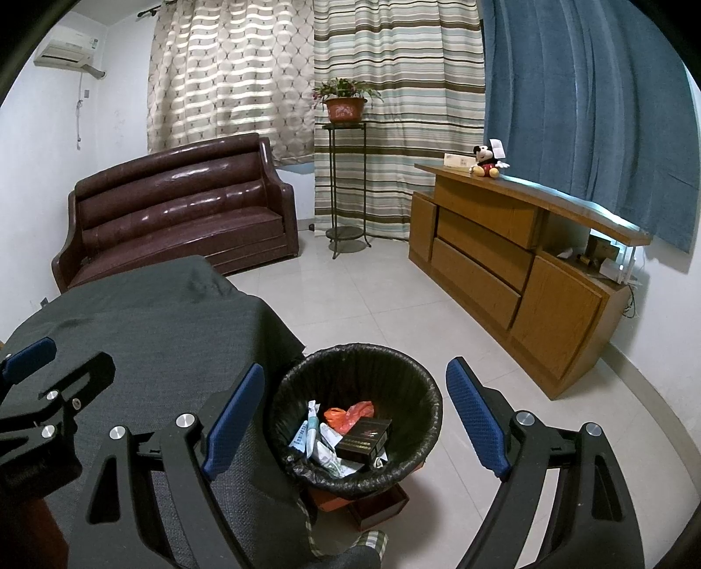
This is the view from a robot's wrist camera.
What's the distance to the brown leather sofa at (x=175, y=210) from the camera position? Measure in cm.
Approx. 162.9cm.
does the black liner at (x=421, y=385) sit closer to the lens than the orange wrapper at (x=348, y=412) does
Yes.
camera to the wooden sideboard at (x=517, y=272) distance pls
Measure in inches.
Approx. 35.6in.
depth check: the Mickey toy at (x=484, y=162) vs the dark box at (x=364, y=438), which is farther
The Mickey toy.
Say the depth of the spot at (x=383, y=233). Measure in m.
Approx. 2.137m.
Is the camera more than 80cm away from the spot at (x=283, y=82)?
Yes.
